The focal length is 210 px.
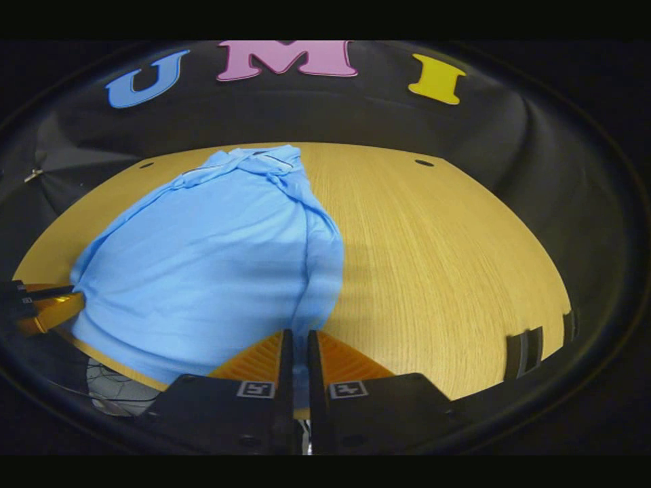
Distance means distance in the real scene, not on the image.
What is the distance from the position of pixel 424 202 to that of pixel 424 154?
46.6 cm

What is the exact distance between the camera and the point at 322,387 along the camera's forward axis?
65 millimetres

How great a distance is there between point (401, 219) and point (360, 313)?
17.3 cm

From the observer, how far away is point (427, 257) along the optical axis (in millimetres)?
219

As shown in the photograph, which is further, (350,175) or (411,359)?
(350,175)

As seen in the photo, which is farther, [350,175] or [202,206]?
[350,175]

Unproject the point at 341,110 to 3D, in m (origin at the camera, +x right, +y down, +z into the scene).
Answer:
(0.070, -0.473, 0.493)

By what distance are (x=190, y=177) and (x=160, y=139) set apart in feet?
1.715

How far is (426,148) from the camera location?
0.589 m

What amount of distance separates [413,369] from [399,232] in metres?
0.184

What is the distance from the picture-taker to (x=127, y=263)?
158 mm

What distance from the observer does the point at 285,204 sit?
10.82 inches

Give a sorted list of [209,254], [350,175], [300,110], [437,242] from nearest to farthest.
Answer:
[209,254], [437,242], [350,175], [300,110]

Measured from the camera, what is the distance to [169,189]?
0.303 metres

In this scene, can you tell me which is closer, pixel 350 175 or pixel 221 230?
pixel 221 230

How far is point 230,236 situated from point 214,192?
0.146 metres

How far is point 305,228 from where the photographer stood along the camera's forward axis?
0.237m

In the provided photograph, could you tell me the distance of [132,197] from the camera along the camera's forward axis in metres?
0.314

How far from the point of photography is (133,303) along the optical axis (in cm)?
12.4

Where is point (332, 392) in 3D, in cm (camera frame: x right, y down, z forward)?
(0.6, 6.5, 5.9)

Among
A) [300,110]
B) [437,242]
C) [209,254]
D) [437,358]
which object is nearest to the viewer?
[437,358]

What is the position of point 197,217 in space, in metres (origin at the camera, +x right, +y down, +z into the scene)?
(-0.172, -0.045, 0.239)

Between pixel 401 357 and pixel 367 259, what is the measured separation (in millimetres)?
117
